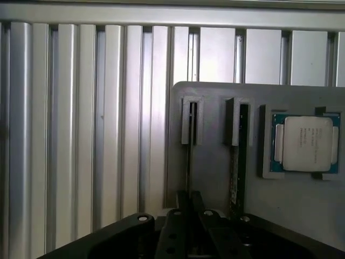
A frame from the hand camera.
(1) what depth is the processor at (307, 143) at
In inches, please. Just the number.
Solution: 6.3
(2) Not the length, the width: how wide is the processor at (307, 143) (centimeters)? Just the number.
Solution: 5.1
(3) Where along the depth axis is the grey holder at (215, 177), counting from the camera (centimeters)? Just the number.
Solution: 17.4
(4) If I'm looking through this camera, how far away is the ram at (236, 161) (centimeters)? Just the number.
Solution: 16.1
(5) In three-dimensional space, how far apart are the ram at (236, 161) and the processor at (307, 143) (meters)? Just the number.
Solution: 0.056
